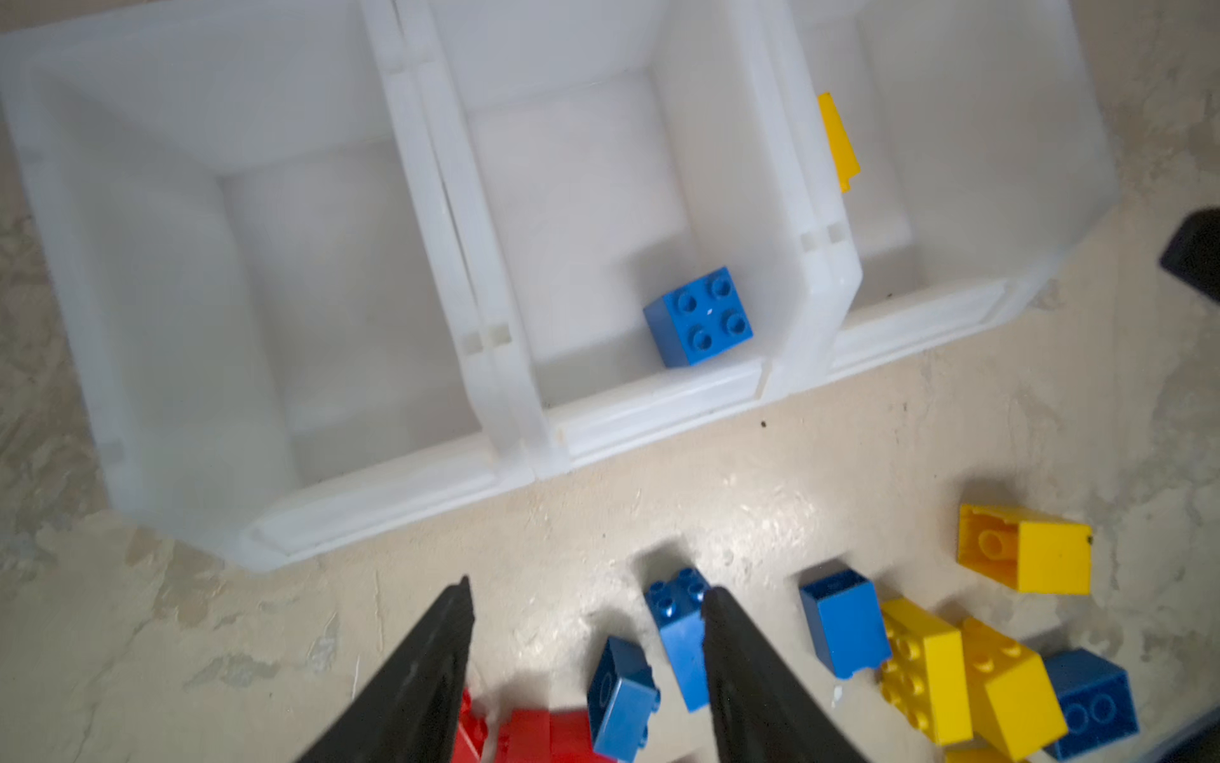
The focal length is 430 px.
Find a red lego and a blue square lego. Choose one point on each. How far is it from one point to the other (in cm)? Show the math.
Red lego: at (472, 727), depth ≈ 20.2 cm
Blue square lego: at (840, 602), depth ≈ 21.4 cm
Gap in the image plane ≈ 18.8 cm
Depth gap = 21.4 - 20.2 = 1.2 cm
Distance = √(gap in the image plane² + depth gap²) = √(18.8² + 1.2²) = 18.8 cm
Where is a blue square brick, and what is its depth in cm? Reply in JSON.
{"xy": [675, 599], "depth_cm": 20.4}
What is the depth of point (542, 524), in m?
0.218
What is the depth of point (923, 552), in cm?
23.5
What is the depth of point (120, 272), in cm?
13.5
